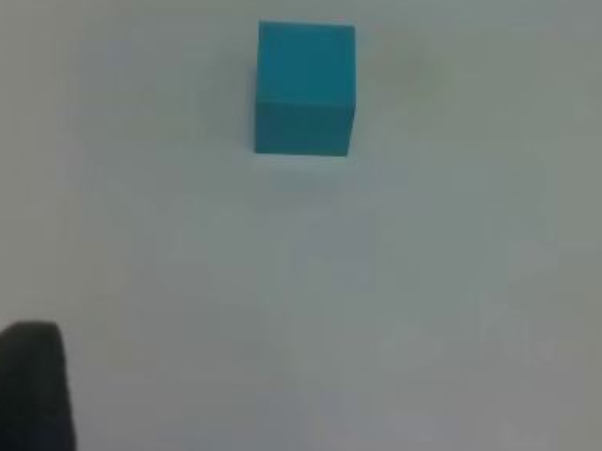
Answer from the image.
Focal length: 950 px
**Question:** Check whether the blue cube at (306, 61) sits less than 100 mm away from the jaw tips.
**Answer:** No

